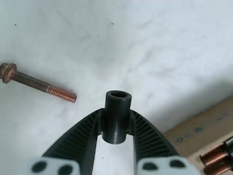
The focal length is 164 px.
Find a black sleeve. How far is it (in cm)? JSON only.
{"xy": [117, 116], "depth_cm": 11.9}
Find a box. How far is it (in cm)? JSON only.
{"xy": [204, 131], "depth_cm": 16.8}
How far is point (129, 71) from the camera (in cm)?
17.7
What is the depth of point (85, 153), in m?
0.084
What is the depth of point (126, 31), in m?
0.169
